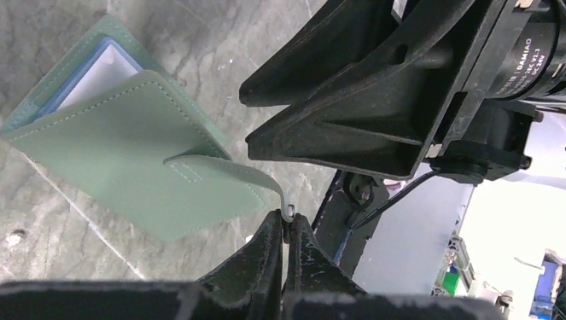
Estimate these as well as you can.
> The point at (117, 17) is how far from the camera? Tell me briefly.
I'd say 20.1 cm.
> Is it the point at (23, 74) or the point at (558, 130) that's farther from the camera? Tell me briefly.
Looks like the point at (558, 130).
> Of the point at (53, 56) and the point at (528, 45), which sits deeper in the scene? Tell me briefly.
The point at (53, 56) is further away.
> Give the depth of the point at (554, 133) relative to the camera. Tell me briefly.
It's roughly 32.6 cm from the lens.
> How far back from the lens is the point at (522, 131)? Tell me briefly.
I'd say 32.9 cm.
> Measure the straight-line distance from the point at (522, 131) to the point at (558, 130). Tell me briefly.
Close to 3.2 cm.
